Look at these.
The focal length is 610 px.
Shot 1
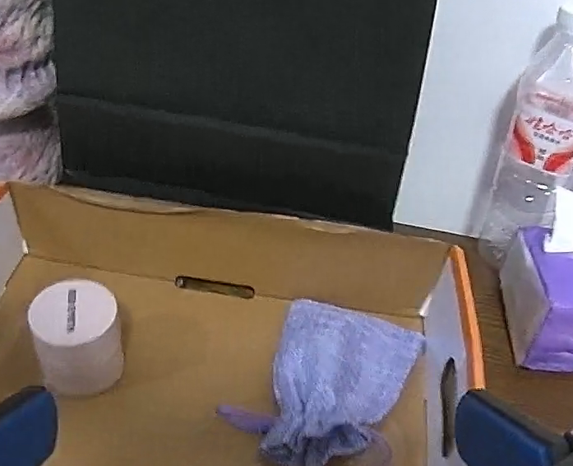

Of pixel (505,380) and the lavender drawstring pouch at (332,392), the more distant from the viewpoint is pixel (505,380).
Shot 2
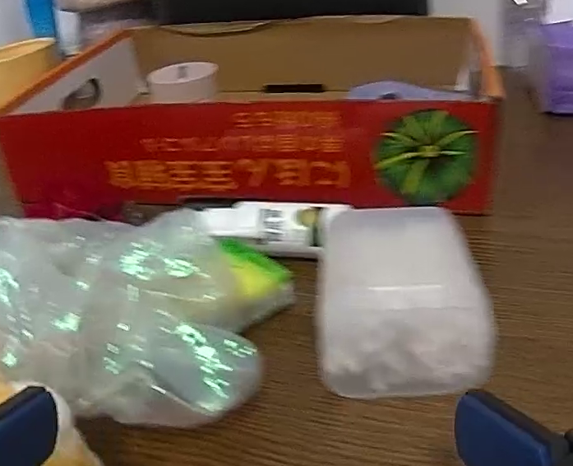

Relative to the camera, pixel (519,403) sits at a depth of 23 centimetres.
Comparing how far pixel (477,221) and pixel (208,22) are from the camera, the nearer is pixel (477,221).
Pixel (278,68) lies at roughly 55 centimetres from the camera.
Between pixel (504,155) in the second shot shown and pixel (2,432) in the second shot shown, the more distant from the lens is pixel (504,155) in the second shot shown.
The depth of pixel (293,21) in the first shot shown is 35 centimetres.
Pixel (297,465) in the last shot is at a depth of 21 centimetres.
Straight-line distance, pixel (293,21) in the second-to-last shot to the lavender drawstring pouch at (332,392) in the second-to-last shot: 22 centimetres.
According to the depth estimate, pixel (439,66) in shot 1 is 47 centimetres from the camera.
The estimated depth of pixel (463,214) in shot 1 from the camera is 55 centimetres.
